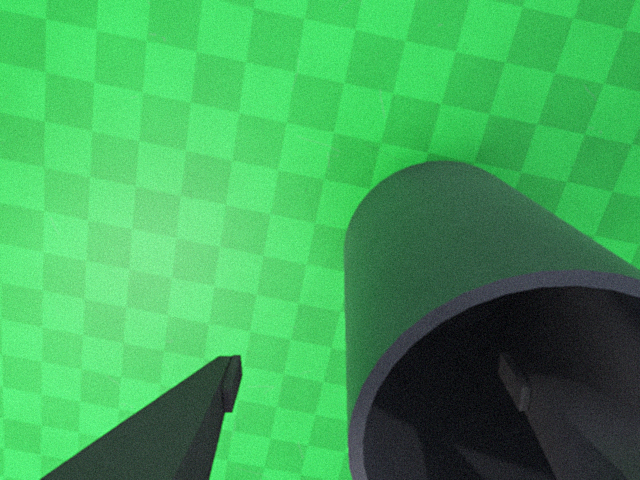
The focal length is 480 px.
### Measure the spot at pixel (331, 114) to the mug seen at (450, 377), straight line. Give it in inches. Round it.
4

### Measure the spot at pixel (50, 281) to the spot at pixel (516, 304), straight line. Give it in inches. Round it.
8

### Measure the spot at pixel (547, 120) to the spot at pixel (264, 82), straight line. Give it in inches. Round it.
4

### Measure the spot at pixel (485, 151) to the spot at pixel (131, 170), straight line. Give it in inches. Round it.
5

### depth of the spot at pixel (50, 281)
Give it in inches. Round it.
8

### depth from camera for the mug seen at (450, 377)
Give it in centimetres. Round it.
17

